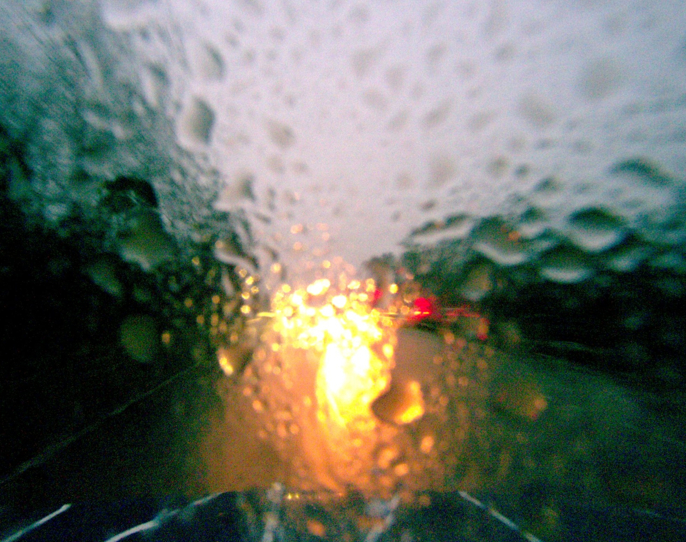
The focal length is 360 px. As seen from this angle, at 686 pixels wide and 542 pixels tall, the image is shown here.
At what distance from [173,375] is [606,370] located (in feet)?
37.5

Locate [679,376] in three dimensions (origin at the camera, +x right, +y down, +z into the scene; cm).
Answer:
(753, 252, 955)

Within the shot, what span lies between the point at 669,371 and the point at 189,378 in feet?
39.8

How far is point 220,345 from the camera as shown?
49.7ft

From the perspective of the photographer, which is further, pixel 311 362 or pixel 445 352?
pixel 445 352

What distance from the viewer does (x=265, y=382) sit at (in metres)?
7.58

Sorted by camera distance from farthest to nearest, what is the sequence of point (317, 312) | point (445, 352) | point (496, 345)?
point (496, 345) > point (445, 352) > point (317, 312)

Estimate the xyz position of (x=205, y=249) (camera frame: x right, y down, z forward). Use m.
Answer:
(-17.29, -2.74, 42.20)

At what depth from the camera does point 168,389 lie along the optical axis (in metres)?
6.82

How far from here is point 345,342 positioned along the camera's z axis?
59.7 feet

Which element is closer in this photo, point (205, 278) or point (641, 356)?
point (641, 356)

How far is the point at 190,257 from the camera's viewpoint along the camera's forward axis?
165 ft

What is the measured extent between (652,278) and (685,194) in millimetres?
6535

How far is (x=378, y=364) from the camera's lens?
413 inches

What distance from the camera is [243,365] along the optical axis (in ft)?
32.6

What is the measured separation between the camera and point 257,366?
381 inches

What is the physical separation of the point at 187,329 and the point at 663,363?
27413 millimetres

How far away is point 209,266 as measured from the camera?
167 feet

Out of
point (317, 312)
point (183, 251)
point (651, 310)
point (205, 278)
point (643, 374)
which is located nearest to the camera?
point (317, 312)

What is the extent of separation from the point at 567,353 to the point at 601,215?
44.1 m

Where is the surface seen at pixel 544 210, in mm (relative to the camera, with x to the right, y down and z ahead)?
(27410, -8107, 58109)

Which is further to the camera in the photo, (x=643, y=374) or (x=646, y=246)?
(x=646, y=246)

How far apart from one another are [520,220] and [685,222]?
2359 cm
